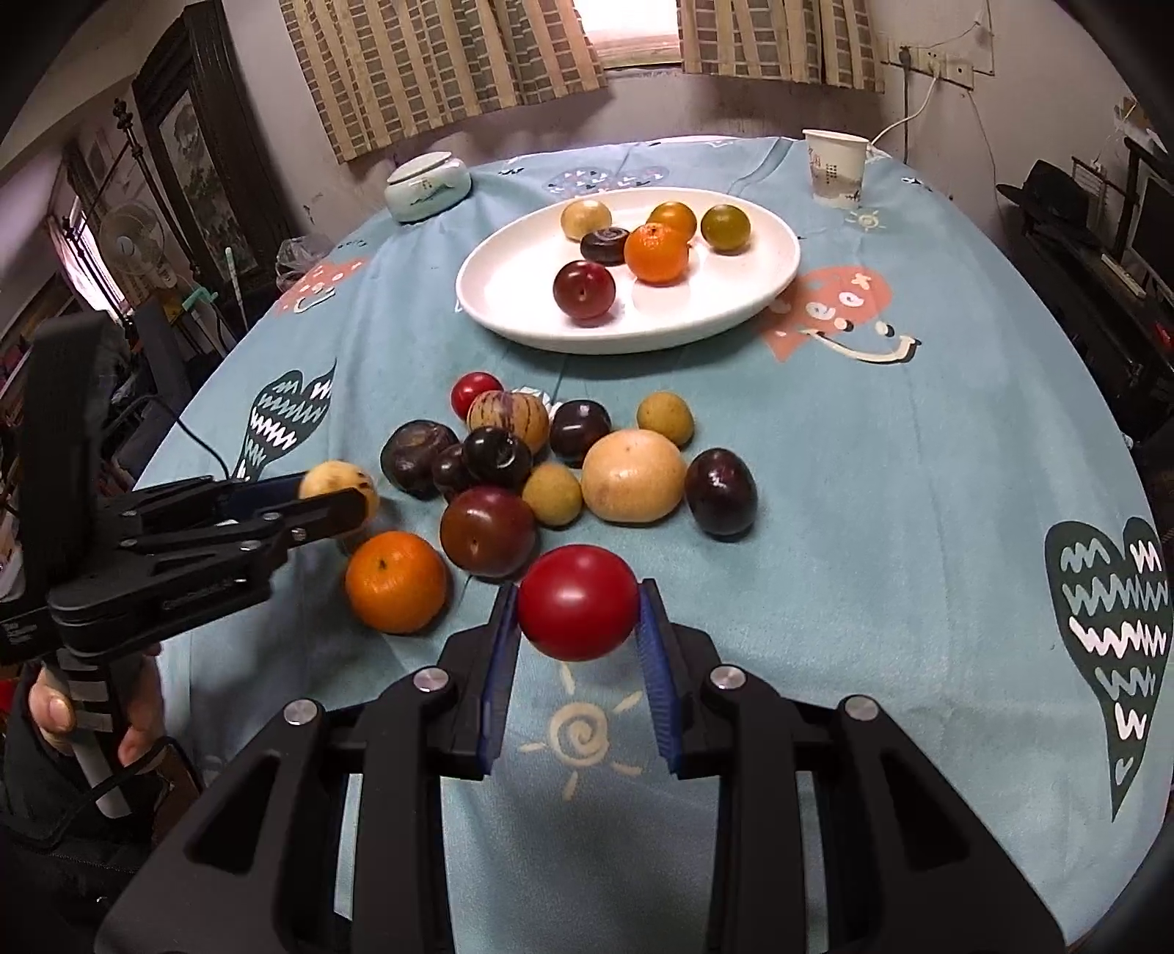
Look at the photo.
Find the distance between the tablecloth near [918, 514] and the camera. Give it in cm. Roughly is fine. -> 16 cm
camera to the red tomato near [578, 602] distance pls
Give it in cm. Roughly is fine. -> 10 cm
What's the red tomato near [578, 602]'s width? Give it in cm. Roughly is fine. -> 3 cm
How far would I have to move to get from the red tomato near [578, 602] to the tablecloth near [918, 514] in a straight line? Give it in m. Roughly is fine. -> 0.16 m
